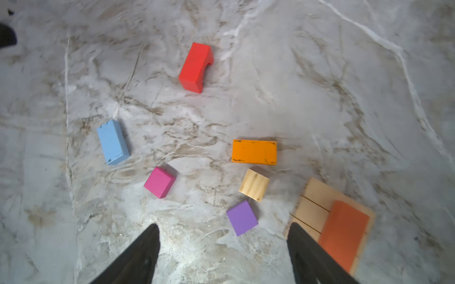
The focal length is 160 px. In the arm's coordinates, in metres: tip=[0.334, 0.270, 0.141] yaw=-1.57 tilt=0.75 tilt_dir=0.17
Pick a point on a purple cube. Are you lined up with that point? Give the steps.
Purple cube: at (240, 215)
Where the gripper would land if lowered vertically: (235, 209)
Offset right in the image ≈ 0.006 m
Offset up in the image ≈ -0.007 m
Image right, in the arm's axes = (cos(yaw), sin(yaw)) = (cos(-1.57), sin(-1.57)) = (0.001, -1.000)
Image up, in the arm's axes = (-sin(yaw), cos(yaw)) = (1.000, 0.001)
Move = offset right × image right + offset up × image up = 0.006 × (0.001, -1.000) + (-0.007) × (1.000, 0.001) = (-0.007, -0.006) m
Goal = tip + move = (0.334, 0.270) + (-0.007, -0.006) = (0.327, 0.264) m
Length of the move = √((-0.007)² + (-0.006)²) = 0.009 m
Lined up (within 0.02 m)? 0.009 < 0.02, so yes
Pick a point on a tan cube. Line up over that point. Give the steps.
Tan cube: at (255, 184)
Where the gripper would land if lowered vertically: (235, 209)
Offset right in the image ≈ 0.025 m
Offset up in the image ≈ 0.028 m
Image right, in the arm's axes = (cos(yaw), sin(yaw)) = (cos(-1.57), sin(-1.57)) = (0.001, -1.000)
Image up, in the arm's axes = (-sin(yaw), cos(yaw)) = (1.000, 0.001)
Move = offset right × image right + offset up × image up = 0.025 × (0.001, -1.000) + 0.028 × (1.000, 0.001) = (0.028, -0.025) m
Goal = tip + move = (0.334, 0.270) + (0.028, -0.025) = (0.362, 0.245) m
Length of the move = √(0.028² + (-0.025)²) = 0.038 m
Already lined up (within 0.02 m)? 0.038 ≥ 0.02, so no
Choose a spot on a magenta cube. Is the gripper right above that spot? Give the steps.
Magenta cube: at (158, 184)
Where the gripper would land if lowered vertically: (235, 209)
Offset right in the image ≈ -0.103 m
Offset up in the image ≈ 0.028 m
Image right, in the arm's axes = (cos(yaw), sin(yaw)) = (cos(-1.57), sin(-1.57)) = (0.001, -1.000)
Image up, in the arm's axes = (-sin(yaw), cos(yaw)) = (1.000, 0.001)
Move = offset right × image right + offset up × image up = -0.103 × (0.001, -1.000) + 0.028 × (1.000, 0.001) = (0.028, 0.103) m
Goal = tip + move = (0.334, 0.270) + (0.028, 0.103) = (0.362, 0.373) m
Length of the move = √(0.028² + 0.103²) = 0.107 m
Lined up (within 0.02 m)? 0.107 ≥ 0.02, so no
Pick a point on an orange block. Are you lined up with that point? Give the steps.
Orange block: at (250, 151)
Where the gripper would land if lowered vertically: (235, 209)
Offset right in the image ≈ 0.021 m
Offset up in the image ≈ 0.067 m
Image right, in the arm's axes = (cos(yaw), sin(yaw)) = (cos(-1.57), sin(-1.57)) = (0.001, -1.000)
Image up, in the arm's axes = (-sin(yaw), cos(yaw)) = (1.000, 0.001)
Move = offset right × image right + offset up × image up = 0.021 × (0.001, -1.000) + 0.067 × (1.000, 0.001) = (0.067, -0.021) m
Goal = tip + move = (0.334, 0.270) + (0.067, -0.021) = (0.401, 0.249) m
Length of the move = √(0.067² + (-0.021)²) = 0.070 m
Lined up (within 0.02 m)? 0.070 ≥ 0.02, so no
